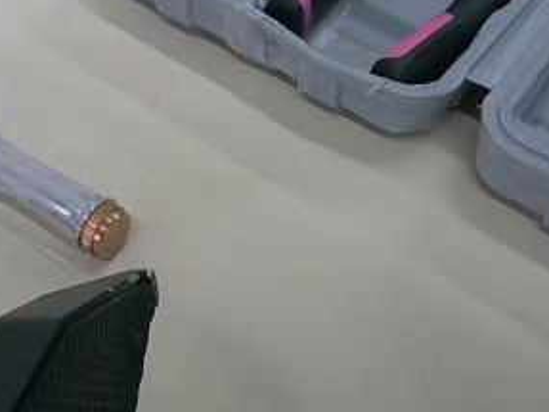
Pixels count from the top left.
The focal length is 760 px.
<question>Tell me how far into the scene the point at (x=305, y=188) sits, measured from the camera. Use inches. Return JSON.</question>
<answer>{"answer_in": 7.6}</answer>
<question>Tell me how far into the scene the point at (x=205, y=183) sits, measured from the camera. Use inches. Return JSON.</question>
<answer>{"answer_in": 7.5}</answer>
<question>Tell me how far into the scene the point at (x=335, y=338) sits, measured from the camera. Use inches. Return JSON.</question>
<answer>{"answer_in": 6.5}</answer>
